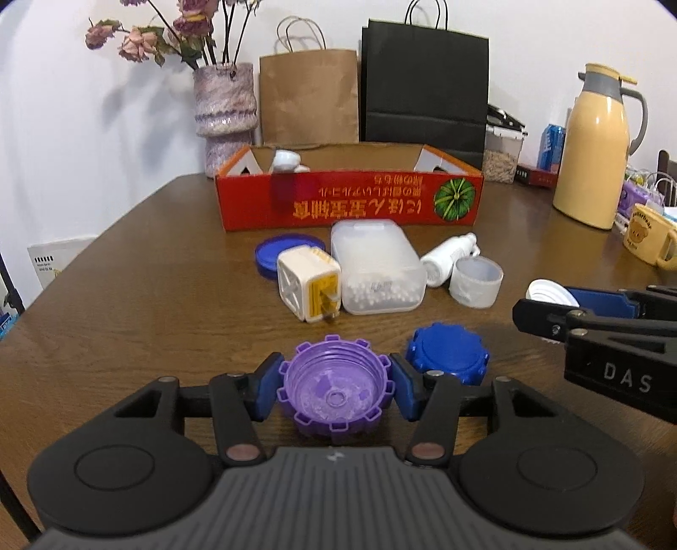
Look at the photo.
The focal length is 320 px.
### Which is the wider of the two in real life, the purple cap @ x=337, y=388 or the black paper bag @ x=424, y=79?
the black paper bag

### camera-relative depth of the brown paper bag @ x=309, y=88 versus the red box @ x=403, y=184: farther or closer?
farther

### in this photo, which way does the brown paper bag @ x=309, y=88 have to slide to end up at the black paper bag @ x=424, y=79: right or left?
right

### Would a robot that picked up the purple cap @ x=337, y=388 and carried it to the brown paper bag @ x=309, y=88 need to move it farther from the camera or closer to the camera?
farther

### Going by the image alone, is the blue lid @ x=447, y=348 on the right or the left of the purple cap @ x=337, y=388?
right

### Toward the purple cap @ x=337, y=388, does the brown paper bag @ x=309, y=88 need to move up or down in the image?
down

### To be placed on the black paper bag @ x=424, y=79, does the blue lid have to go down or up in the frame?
up

